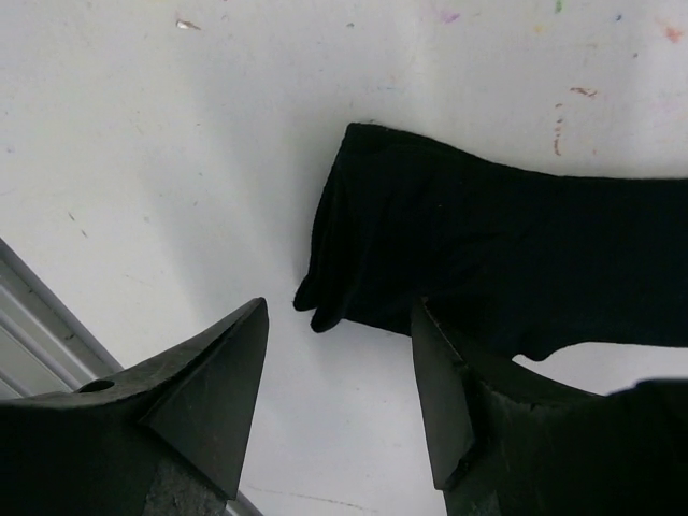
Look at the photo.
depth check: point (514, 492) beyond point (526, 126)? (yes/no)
no

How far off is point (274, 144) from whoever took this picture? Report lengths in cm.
14.6

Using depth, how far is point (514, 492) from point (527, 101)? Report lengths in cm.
12.0

